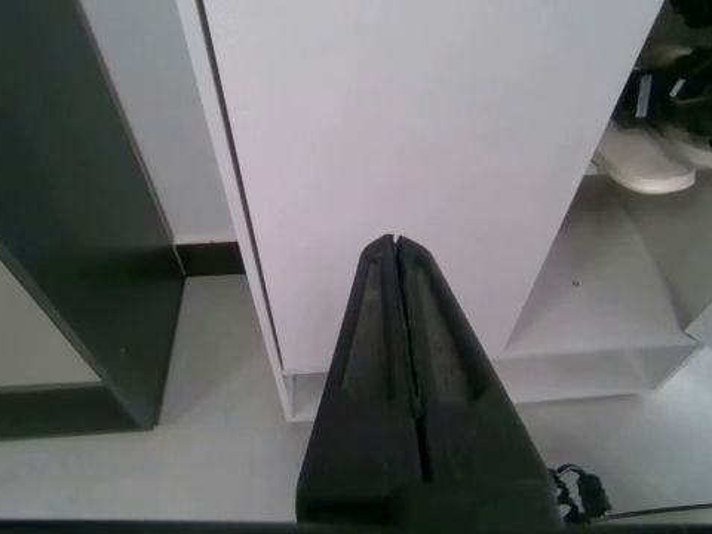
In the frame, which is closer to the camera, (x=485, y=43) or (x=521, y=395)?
(x=485, y=43)

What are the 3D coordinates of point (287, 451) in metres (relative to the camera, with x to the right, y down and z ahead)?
(-0.080, 0.214, 0.559)

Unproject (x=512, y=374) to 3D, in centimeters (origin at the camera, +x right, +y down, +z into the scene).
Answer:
(19.4, 13.3, 59.6)

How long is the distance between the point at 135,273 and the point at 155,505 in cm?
25.4

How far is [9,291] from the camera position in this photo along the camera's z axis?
36.1 centimetres

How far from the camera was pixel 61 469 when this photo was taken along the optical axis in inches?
21.23

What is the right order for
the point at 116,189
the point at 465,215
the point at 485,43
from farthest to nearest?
1. the point at 116,189
2. the point at 465,215
3. the point at 485,43

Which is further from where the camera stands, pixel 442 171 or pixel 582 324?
pixel 582 324

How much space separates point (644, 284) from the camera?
547 millimetres

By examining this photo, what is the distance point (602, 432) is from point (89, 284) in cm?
59.0

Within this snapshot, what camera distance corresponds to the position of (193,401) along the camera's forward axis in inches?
23.45

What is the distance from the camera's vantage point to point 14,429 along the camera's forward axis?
544 mm

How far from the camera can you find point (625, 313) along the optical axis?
52.6cm

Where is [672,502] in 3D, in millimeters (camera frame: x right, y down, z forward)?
(358, 266, 538)

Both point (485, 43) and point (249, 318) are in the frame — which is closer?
point (485, 43)

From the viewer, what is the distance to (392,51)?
248mm

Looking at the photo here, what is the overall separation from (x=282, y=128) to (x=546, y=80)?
0.488 feet

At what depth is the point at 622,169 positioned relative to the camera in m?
0.37

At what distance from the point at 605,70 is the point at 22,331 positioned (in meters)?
0.46

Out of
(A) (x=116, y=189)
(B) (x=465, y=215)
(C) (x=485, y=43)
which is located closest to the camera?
(C) (x=485, y=43)

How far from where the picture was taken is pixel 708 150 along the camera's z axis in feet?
1.24

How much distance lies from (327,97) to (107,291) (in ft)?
1.09

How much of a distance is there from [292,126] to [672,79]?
340 mm
